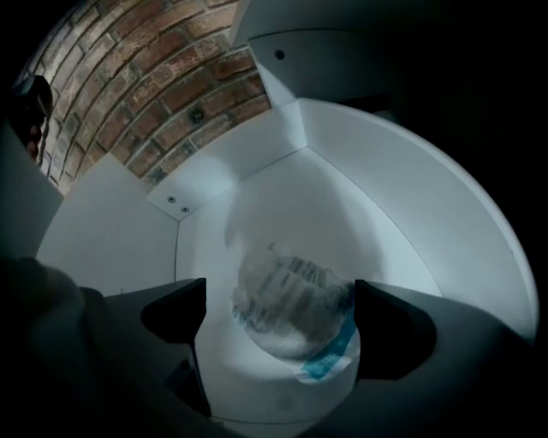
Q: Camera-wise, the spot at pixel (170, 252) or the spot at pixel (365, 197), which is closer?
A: the spot at pixel (365, 197)
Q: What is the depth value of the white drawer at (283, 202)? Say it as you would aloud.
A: seventeen centimetres
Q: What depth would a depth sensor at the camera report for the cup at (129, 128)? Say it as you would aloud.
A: not in frame
